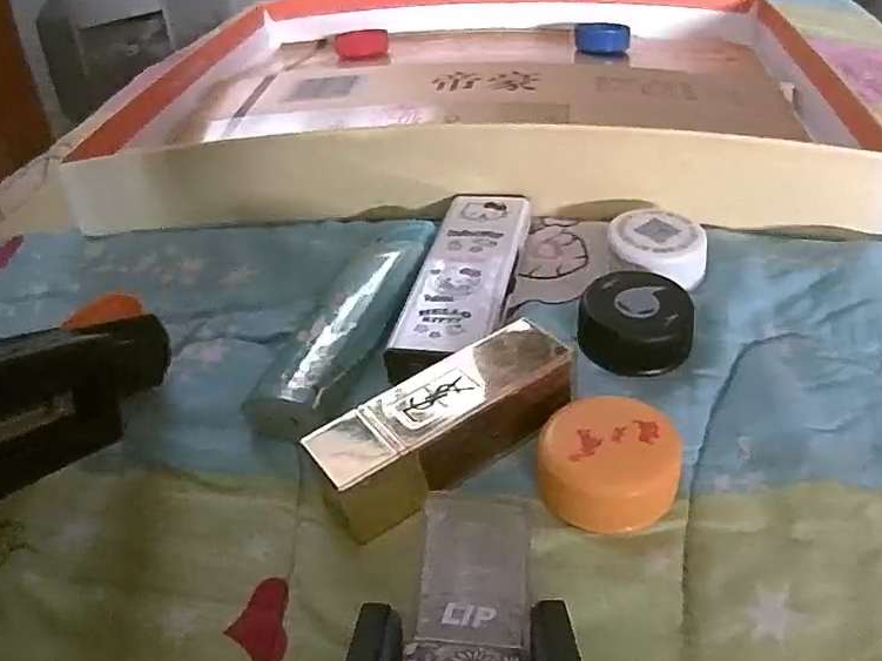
Suppose the left side of the image were blacked out. Would the orange lid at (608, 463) be hidden? Return JSON. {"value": "no"}
If the orange lid were pushed to the right in the image, would it end up nearer the photo's centre? Return JSON. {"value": "no"}
